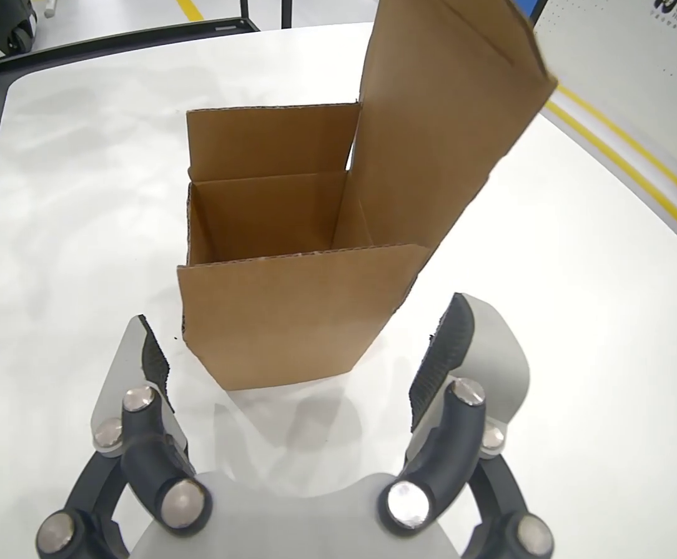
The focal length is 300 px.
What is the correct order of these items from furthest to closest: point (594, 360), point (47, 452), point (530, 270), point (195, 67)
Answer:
point (195, 67)
point (530, 270)
point (594, 360)
point (47, 452)

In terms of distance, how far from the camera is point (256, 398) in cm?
17.3

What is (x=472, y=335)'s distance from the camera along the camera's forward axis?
0.08m

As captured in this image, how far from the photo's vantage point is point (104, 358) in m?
0.17

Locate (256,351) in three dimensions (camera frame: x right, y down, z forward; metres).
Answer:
(-0.037, 0.033, 0.128)

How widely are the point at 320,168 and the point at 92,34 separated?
2.44 m

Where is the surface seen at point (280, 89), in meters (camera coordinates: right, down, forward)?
(-0.069, -0.218, 0.346)

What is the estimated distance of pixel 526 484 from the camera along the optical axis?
0.17 meters

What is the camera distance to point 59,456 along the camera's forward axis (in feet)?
0.46

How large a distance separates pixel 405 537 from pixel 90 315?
21.8 centimetres

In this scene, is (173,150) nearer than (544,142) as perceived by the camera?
Yes

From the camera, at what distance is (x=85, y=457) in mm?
141

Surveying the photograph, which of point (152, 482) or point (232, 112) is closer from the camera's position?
point (152, 482)

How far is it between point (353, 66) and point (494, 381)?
43.5 centimetres

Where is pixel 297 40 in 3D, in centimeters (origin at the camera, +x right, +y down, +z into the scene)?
(-5.8, -32.9, 41.2)

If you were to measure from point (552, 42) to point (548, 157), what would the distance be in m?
1.96

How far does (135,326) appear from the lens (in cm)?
9.3

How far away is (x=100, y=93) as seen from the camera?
305mm

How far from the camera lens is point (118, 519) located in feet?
0.43

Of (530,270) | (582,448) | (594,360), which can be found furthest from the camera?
(530,270)

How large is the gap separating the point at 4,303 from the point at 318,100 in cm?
34.1

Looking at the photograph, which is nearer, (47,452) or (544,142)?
(47,452)

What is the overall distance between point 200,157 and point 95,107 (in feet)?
0.96
